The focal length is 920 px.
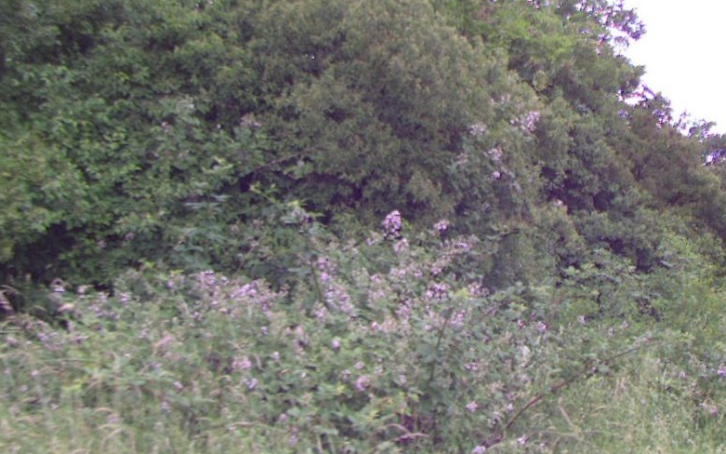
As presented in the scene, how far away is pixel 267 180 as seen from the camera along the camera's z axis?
368 inches

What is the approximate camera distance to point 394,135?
982 cm

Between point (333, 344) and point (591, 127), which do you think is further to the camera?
point (591, 127)

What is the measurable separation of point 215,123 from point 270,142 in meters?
0.69

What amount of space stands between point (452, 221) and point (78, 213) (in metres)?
3.53

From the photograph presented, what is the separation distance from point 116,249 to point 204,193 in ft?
3.26

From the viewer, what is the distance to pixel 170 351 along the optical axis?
20.1 ft

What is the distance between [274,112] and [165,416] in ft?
15.2

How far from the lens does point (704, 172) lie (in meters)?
18.5

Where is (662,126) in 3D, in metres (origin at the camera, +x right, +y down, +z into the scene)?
(6.29, -2.00, 19.34)

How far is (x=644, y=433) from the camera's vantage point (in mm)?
7195

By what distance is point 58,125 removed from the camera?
9.33 meters

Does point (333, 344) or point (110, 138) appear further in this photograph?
point (110, 138)

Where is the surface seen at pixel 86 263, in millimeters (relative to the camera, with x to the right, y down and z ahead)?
(-2615, 343, 8900)

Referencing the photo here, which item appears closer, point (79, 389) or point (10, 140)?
point (79, 389)

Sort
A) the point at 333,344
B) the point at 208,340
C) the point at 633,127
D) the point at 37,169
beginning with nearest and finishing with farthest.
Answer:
the point at 333,344 < the point at 208,340 < the point at 37,169 < the point at 633,127

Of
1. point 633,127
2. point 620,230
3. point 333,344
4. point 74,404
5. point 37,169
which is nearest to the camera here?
point 74,404

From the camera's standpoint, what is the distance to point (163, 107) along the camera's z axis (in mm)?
9439

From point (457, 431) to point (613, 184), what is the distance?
12.5 meters

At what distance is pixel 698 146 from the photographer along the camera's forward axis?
1907 cm

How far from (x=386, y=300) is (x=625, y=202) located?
465 inches

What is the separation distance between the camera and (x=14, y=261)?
8854 millimetres

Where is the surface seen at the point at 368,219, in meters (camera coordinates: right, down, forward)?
(0.06, -0.07, 9.00)
